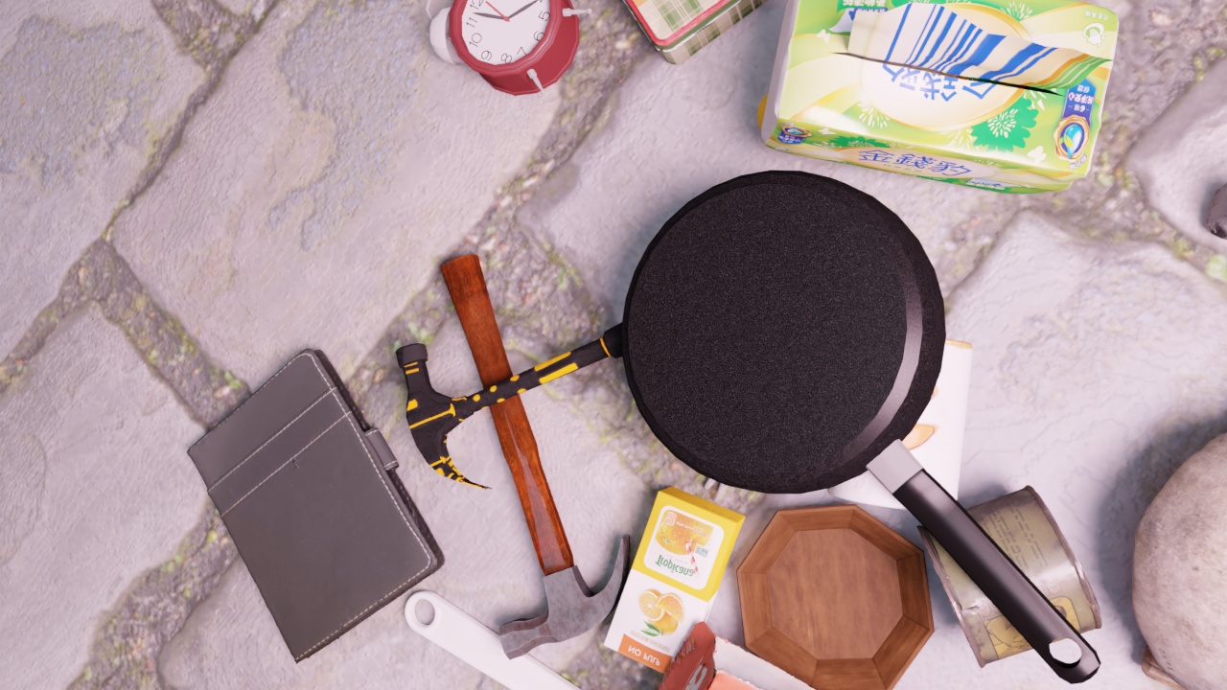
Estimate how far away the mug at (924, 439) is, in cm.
56.6
